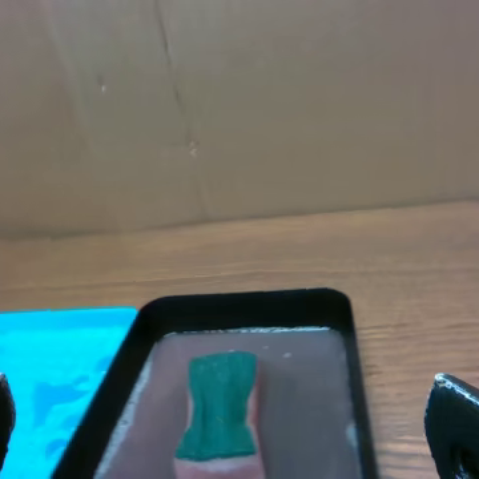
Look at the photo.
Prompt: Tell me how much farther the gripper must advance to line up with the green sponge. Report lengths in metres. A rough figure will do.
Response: Only counting the approach direction, the green sponge is forward of the fingertip plane by 0.18 m.

